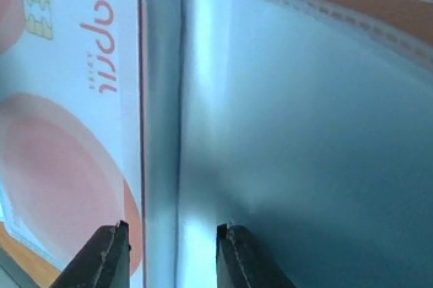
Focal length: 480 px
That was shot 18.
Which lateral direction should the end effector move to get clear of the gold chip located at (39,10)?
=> Right.
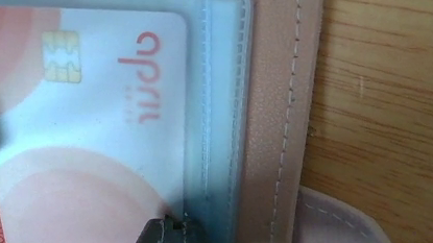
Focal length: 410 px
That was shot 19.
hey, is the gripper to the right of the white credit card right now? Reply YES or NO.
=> YES.
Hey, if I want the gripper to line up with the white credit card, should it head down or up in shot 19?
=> Up.
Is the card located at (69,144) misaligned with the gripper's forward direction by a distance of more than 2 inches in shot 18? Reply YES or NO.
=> NO.
